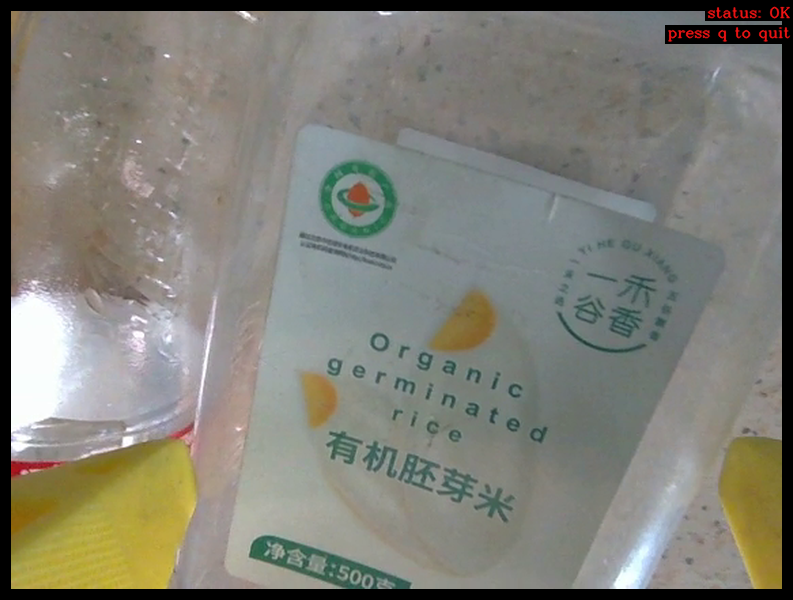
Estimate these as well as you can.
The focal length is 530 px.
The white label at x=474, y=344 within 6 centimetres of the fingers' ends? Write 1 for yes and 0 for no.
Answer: 1
